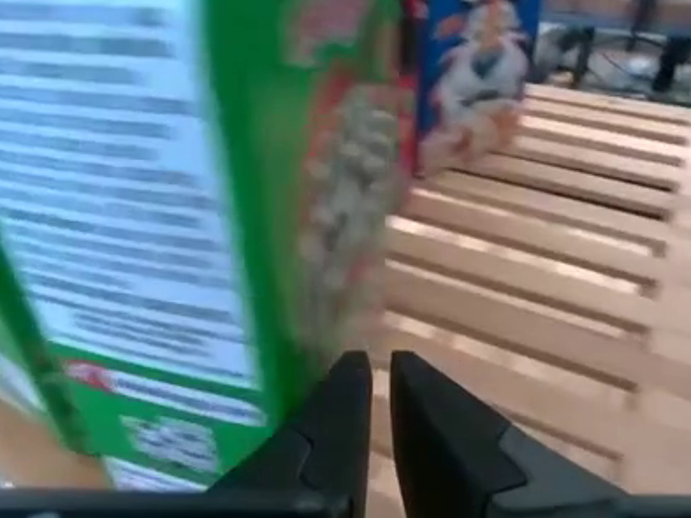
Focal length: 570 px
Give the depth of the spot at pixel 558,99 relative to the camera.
roughly 13.1 in
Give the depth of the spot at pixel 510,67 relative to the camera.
roughly 10.1 in
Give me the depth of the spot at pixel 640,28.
roughly 51.2 in
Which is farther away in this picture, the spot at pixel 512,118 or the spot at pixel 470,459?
the spot at pixel 512,118
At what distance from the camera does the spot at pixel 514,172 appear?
roughly 10.2 in
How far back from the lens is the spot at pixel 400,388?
roughly 3.6 in
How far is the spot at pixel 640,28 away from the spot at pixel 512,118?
roughly 49.6 in
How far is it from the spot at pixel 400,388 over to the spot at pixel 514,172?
roughly 7.5 in
